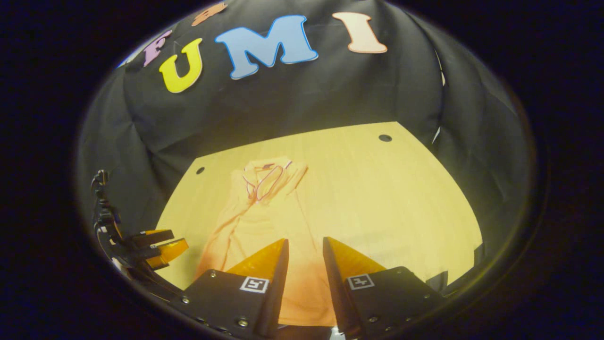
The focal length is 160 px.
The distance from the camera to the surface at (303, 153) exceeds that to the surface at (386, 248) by 31.5 centimetres.
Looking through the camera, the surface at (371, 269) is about 8.0 centimetres away.
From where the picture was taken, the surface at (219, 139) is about 65.9 centimetres away.
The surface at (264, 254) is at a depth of 11.6 centimetres.
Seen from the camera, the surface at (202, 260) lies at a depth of 25.0 centimetres.
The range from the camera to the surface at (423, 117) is 47.8 centimetres.
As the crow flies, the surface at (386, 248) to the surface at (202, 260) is 41.9 centimetres.
